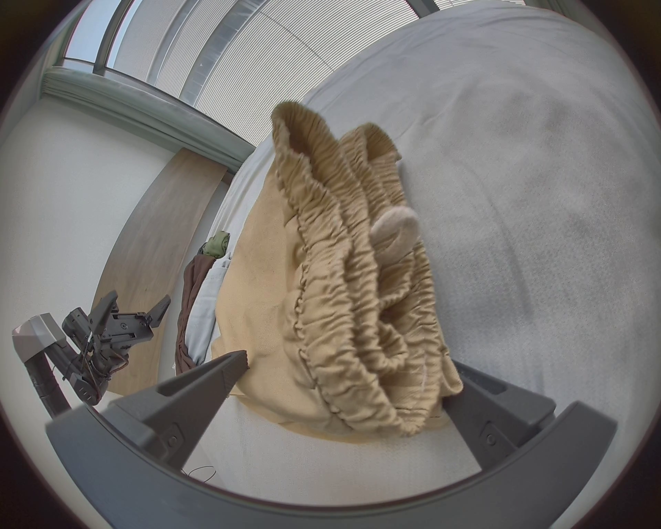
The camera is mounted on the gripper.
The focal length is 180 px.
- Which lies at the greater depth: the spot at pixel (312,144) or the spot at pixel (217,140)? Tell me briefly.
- The spot at pixel (217,140) is more distant.
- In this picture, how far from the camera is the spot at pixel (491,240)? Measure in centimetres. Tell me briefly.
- 6.8 centimetres or so.
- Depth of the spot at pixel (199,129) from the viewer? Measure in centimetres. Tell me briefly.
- I'd say 79.9 centimetres.
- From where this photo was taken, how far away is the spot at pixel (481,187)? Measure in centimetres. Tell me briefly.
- It's about 7.6 centimetres away.
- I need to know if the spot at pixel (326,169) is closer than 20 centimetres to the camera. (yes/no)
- yes
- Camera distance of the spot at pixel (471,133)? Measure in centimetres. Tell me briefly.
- Depth: 8.4 centimetres.
